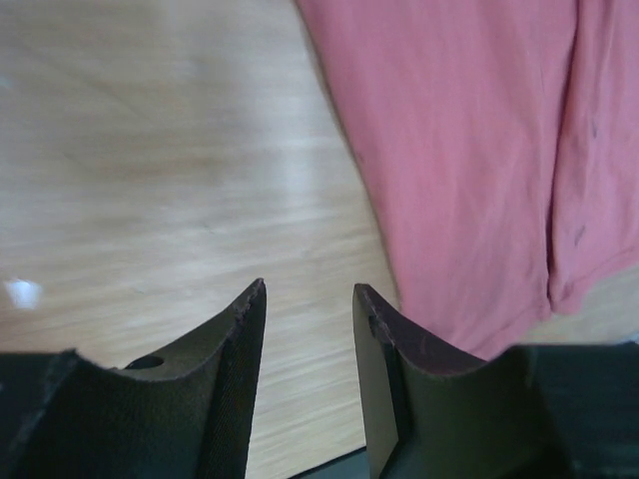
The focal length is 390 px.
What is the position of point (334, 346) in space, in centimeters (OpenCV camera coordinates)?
(1.0, 7.3, 27.3)

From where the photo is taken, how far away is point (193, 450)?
61 mm

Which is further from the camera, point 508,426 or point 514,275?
point 514,275

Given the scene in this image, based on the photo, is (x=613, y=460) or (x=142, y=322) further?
(x=142, y=322)

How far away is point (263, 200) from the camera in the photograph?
200 millimetres

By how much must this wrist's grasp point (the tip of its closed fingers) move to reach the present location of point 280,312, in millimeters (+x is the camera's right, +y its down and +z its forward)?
(-21, 25, 90)

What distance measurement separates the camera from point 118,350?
0.671 ft

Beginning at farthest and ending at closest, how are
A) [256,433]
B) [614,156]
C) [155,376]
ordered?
[614,156], [256,433], [155,376]

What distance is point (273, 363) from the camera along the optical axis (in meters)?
0.256

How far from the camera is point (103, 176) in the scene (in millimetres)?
164

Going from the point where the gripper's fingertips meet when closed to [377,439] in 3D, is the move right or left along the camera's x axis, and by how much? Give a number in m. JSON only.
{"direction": "right", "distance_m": 0.017}

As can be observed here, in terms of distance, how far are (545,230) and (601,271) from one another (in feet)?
0.410

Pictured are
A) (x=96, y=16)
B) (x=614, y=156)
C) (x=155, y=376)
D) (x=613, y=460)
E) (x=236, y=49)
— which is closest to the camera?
(x=613, y=460)

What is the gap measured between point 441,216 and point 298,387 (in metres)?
0.155

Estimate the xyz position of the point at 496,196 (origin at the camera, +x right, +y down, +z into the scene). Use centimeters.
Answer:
(12.3, -3.2, 27.3)

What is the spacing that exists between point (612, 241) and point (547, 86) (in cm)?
21.0

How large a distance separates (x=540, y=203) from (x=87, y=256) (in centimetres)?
30.1

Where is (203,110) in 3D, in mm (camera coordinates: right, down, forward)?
(-51, -57, 169)

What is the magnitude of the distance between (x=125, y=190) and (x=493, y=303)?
0.966 feet

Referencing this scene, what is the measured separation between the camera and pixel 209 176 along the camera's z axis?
0.183 metres

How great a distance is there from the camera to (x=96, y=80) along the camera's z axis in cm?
14.8

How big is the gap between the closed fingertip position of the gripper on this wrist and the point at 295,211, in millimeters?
72

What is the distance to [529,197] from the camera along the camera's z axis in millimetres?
289

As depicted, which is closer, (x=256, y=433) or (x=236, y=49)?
(x=236, y=49)

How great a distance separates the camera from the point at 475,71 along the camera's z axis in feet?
0.716

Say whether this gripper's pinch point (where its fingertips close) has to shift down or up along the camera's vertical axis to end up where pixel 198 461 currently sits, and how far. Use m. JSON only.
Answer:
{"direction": "down", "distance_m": 0.019}

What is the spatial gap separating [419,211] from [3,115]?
0.689 ft
